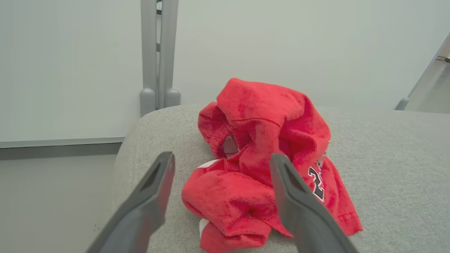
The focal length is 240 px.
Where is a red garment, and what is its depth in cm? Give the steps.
Pixel: (262, 113)
Edges: (253, 82), (274, 228)
Span in the image = sqrt((274 - 253)^2 + (228 - 82)^2) = 148 px
Real span: about 11.3 cm
Distance = focal length * real span / span in the image = 240 * 11.3 / 148 = 18.3 cm
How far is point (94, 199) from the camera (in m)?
0.62
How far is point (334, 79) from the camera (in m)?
0.79
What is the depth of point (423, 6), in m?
0.71
